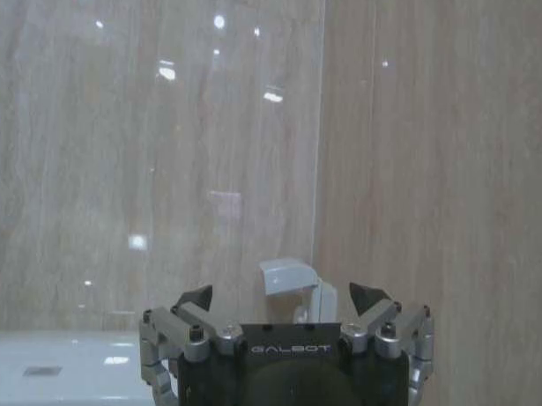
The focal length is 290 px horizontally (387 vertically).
- How much extra depth does pixel (87, 29) have over pixel (497, 303)?
A) 733 millimetres
B) 1438 millimetres
C) 373 millimetres
- C
- Estimate the camera's range to pixel (247, 8).
A) 384 millimetres
B) 214 millimetres
C) 688 millimetres
D) 1233 millimetres
- C
- Compared to pixel (447, 249), how much farther from the lens is pixel (26, 64)?
A) 164 millimetres
B) 291 millimetres
- B
- quick check: pixel (515, 80) or pixel (156, 269) closer to cam?
A) pixel (515, 80)
B) pixel (156, 269)
- A
- Tell me how far it is between pixel (247, 8) and pixel (447, 249).
A) 597 millimetres
B) 1126 millimetres
- A
